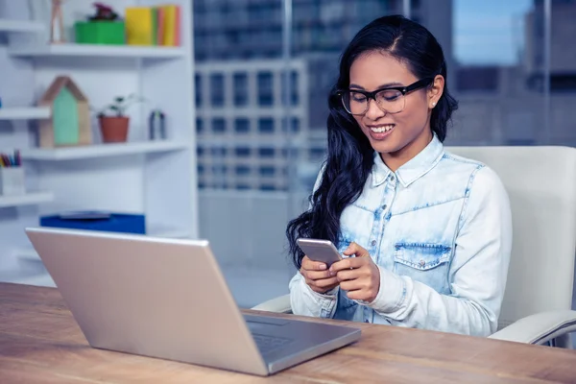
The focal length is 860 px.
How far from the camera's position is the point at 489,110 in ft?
18.1

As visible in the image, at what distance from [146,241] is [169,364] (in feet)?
0.65

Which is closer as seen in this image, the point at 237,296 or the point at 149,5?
the point at 149,5

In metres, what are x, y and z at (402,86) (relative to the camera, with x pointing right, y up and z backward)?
(0.22, 0.20, -1.61)

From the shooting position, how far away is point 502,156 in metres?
1.79

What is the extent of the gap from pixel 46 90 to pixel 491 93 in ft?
10.9

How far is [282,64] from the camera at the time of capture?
6.41 metres

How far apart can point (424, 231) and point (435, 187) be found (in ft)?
0.30

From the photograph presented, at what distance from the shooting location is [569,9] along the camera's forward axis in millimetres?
4840

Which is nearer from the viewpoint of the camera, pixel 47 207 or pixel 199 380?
pixel 199 380

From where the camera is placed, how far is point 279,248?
569 cm

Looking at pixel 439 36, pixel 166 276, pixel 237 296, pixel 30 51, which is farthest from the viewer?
pixel 439 36

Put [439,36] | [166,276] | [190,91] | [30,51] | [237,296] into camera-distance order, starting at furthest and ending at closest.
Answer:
[439,36] → [237,296] → [190,91] → [30,51] → [166,276]

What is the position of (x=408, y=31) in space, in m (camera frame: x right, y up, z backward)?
(0.23, 0.31, -1.65)

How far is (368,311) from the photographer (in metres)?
1.65

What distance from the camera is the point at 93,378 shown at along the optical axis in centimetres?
109

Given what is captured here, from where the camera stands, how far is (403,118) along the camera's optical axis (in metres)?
1.62

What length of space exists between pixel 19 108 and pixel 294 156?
2698mm

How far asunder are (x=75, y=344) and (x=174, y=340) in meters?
0.23

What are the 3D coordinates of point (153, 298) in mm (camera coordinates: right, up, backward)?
(-171, -134, -1083)

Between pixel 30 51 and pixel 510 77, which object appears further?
pixel 510 77

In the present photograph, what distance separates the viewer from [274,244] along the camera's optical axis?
18.9 ft

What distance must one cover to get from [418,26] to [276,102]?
4.54 metres
